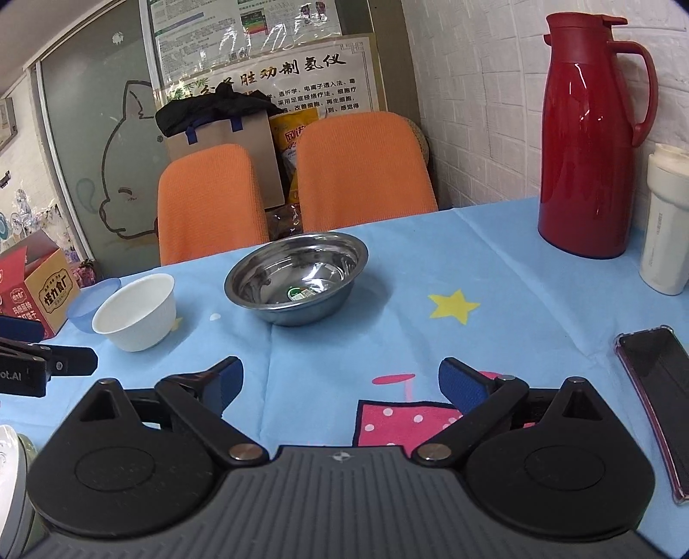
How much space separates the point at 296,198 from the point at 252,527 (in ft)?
3.939

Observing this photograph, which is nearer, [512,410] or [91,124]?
[512,410]

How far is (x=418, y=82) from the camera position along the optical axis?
106.5cm

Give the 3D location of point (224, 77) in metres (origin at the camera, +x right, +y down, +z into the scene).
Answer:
(-0.488, -0.829, 1.052)

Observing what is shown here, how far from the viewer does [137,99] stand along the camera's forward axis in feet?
3.497

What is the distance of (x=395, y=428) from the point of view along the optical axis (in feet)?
0.620

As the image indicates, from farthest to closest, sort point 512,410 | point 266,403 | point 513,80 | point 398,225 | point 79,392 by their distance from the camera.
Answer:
point 513,80 > point 398,225 > point 79,392 > point 266,403 > point 512,410

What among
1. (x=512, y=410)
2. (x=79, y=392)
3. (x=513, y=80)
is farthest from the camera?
(x=513, y=80)

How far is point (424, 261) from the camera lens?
14.04 inches

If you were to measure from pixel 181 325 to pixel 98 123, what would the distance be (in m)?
1.511

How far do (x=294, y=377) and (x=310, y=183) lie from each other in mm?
696

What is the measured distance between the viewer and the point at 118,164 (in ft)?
3.990

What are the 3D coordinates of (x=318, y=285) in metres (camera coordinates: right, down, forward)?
(-0.027, 0.005, 0.330)

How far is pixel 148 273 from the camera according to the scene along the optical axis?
47.1cm

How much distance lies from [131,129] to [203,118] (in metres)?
0.537

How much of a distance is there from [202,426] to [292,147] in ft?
3.958

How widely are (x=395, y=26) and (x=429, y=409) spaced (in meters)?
1.346

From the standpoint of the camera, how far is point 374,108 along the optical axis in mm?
1179

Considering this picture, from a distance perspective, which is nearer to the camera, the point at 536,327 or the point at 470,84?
the point at 536,327

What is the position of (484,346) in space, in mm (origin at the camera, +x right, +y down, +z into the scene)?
(110, 52, 232)

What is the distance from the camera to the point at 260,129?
3.370ft

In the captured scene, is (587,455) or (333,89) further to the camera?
(333,89)

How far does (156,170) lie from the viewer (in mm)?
1262
